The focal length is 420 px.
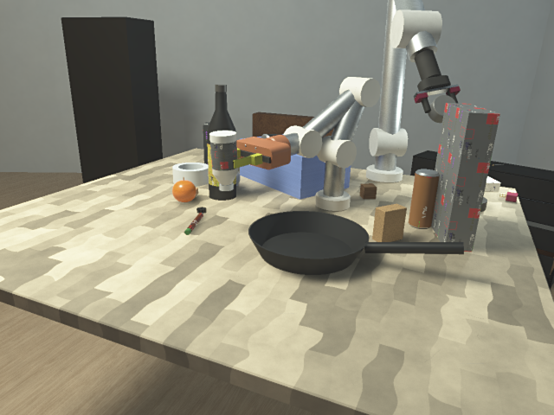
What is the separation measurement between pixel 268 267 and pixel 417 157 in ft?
6.72

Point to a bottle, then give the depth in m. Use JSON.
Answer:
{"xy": [223, 157], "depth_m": 0.870}

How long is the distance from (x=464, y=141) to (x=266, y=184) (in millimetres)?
621

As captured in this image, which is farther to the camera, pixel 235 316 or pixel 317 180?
pixel 317 180

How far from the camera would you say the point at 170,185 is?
4.149 feet

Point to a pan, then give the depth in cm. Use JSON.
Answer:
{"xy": [325, 242], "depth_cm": 89.6}

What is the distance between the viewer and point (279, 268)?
0.78 meters

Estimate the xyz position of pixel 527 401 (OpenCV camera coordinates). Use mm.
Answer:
(294, 228, 496)

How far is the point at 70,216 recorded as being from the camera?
1.01 metres

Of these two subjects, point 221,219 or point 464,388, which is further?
point 221,219

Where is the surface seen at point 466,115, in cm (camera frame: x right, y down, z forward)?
(36.1, -17.6, 80.6)

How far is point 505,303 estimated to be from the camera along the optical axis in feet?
2.28

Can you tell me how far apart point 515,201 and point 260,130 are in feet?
6.18

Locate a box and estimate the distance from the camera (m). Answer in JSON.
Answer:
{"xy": [389, 223], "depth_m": 0.896}

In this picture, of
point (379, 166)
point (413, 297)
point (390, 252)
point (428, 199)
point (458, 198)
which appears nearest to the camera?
point (413, 297)

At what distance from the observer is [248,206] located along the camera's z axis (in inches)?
43.70

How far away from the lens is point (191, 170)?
124.6 cm

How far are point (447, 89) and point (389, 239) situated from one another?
0.40 meters

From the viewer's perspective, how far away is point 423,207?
0.97 metres

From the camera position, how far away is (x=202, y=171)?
125.8 cm
